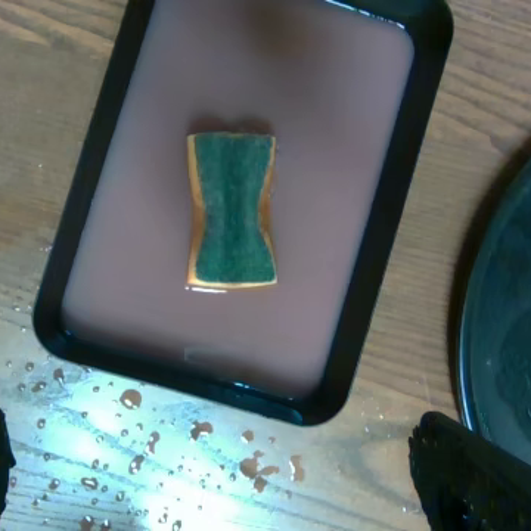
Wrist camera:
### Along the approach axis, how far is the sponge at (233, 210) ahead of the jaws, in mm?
199 millimeters

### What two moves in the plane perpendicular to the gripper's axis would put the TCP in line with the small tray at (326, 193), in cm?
right by 7.5 centimeters and down by 2.4 centimeters

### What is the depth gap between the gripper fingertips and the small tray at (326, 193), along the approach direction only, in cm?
23.3 centimeters

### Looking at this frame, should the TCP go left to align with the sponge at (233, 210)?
no

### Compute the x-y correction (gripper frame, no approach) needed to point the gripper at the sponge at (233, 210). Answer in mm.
right by 13 millimeters and down by 23 millimeters

